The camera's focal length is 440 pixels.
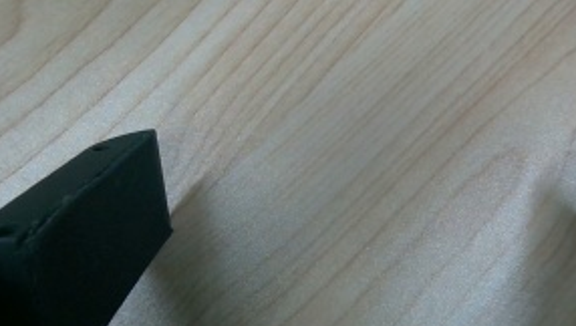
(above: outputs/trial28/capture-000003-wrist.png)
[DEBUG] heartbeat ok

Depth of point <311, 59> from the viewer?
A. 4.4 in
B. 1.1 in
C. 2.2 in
A
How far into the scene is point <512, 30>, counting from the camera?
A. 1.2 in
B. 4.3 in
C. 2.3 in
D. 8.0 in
B
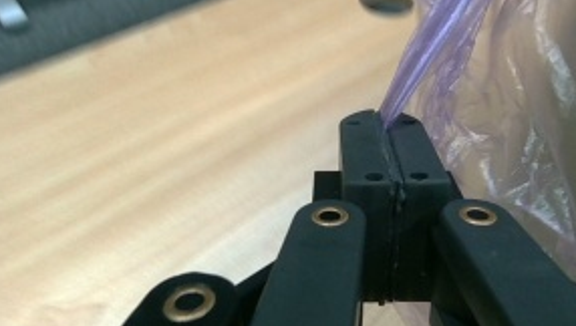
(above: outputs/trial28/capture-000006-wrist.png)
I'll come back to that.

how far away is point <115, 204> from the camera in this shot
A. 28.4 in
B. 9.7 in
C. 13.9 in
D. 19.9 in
B
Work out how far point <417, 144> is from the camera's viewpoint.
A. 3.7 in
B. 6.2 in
A
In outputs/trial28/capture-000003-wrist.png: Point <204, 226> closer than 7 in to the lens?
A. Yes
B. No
A
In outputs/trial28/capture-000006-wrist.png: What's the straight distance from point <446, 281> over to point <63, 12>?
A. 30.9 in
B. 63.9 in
B
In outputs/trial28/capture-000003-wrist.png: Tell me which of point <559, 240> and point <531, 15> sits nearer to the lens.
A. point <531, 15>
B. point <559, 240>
B
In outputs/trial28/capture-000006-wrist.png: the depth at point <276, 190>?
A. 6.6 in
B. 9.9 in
B
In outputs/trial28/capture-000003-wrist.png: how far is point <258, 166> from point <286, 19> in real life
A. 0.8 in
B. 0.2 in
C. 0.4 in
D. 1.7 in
D
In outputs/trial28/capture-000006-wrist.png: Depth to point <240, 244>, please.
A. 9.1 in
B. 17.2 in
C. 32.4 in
A
